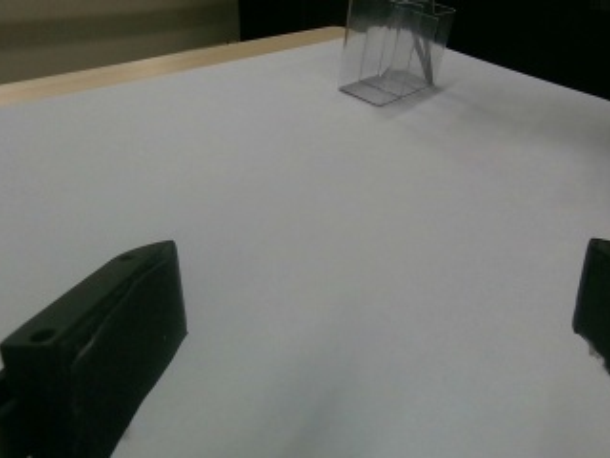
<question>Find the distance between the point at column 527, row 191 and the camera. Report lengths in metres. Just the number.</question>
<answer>0.326</answer>
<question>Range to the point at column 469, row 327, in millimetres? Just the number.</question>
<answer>213</answer>
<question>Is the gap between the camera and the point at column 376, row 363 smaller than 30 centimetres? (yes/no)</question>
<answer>Yes.</answer>
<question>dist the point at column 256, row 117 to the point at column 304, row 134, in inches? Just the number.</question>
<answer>2.0</answer>
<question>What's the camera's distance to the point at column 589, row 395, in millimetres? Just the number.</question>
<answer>187</answer>
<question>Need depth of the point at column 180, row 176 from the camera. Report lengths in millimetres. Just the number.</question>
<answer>297</answer>
